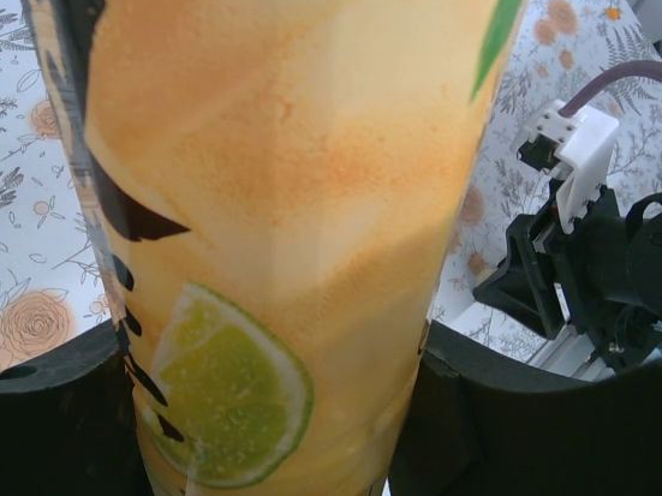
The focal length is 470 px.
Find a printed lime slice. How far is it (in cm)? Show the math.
Location: (236, 387)
Endpoints: (153, 362), (304, 432)
Span in the image = sqrt((304 - 153)**2 + (432 - 362)**2) = 166 px
Physical span ~ 2.7 cm
Distance from the camera = focal length * physical span / span in the image = 470 * 2.7 / 166 = 7.6 cm
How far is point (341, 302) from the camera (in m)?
0.065
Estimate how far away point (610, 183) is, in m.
0.505
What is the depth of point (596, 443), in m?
0.045
